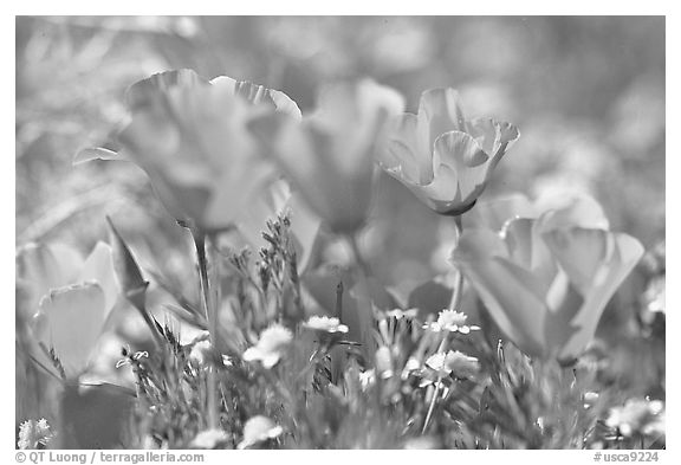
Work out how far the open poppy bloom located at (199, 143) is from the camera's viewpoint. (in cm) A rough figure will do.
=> Roughly 45cm.
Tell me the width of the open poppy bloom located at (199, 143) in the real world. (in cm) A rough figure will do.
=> My estimate is 5cm.
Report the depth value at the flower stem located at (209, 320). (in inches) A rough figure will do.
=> Approximately 19in.
